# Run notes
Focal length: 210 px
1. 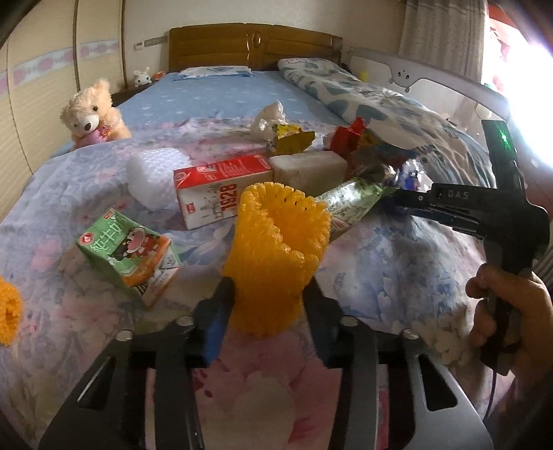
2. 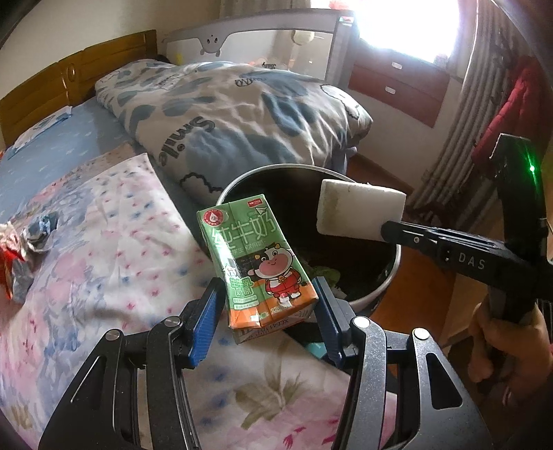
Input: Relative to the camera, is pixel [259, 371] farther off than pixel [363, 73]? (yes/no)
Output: no
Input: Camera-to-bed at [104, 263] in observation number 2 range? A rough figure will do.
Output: It's about 177 mm away.
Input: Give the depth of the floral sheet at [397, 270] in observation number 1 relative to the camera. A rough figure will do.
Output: The depth is 168 mm.
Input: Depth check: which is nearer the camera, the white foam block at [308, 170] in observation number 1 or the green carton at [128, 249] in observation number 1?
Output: Should be the green carton.
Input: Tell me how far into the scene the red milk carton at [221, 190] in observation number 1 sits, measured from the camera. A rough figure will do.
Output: Roughly 178 mm.
